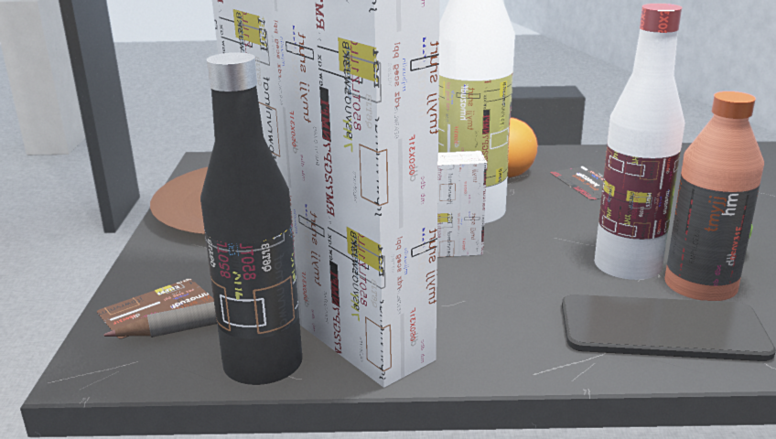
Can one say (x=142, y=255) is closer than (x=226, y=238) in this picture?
No

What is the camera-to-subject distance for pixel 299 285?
612 mm

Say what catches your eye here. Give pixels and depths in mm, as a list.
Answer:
- card (154, 304): 664 mm
- bottle (642, 155): 639 mm

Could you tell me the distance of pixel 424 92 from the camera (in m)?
0.49

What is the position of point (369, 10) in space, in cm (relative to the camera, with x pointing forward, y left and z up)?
(44.5, 1.1, 12.0)

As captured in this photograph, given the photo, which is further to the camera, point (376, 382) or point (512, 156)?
point (512, 156)

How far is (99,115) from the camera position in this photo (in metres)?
2.45

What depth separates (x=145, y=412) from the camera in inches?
21.62

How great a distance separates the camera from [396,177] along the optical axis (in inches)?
19.53

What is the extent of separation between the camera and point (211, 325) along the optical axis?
63.5cm

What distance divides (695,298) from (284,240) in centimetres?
35.8

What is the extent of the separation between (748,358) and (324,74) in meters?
0.37

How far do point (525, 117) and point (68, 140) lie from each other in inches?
74.36

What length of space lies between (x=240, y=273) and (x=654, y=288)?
1.194 feet

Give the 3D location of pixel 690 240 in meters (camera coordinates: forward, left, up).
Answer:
(0.642, -0.249, -0.018)

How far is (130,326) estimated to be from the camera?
61.0 centimetres

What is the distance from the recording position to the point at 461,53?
0.72m

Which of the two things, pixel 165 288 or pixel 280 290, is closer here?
pixel 280 290
